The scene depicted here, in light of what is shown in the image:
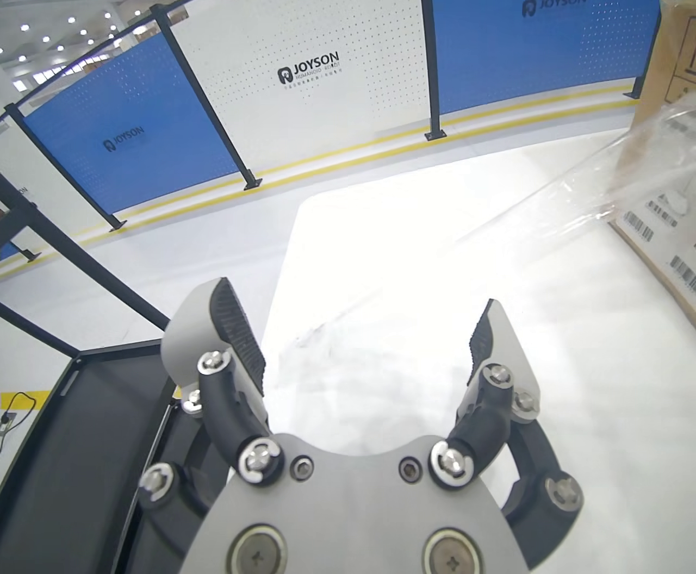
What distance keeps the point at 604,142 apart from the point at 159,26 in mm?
2303

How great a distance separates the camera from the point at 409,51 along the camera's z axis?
1.54 metres

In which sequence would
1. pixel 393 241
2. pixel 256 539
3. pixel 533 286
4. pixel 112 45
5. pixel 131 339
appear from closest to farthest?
pixel 256 539 → pixel 533 286 → pixel 393 241 → pixel 131 339 → pixel 112 45

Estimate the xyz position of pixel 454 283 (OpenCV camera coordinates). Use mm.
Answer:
(87, -3, 225)

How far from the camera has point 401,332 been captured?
207 mm

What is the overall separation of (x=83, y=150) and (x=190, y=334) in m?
2.96

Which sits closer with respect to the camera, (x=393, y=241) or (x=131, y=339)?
(x=393, y=241)

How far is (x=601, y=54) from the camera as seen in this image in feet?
4.88

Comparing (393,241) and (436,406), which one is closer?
(436,406)

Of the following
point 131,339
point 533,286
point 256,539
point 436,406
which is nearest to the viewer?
point 256,539

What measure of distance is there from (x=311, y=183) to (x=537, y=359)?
6.193 ft

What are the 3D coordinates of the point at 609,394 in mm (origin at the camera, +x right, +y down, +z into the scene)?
(152, 64, 143)

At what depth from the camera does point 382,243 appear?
282 millimetres

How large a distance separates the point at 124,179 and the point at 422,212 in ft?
9.24

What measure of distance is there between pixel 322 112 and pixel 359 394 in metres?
2.10

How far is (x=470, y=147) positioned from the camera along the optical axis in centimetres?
165.2

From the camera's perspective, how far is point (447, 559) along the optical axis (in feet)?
0.14

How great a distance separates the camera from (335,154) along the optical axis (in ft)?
6.61

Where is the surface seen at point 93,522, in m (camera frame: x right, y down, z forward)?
(-0.377, 0.339, 0.327)

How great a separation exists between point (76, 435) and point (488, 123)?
2.47 m

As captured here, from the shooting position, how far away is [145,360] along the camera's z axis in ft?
1.71

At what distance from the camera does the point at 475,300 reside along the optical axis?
208 mm
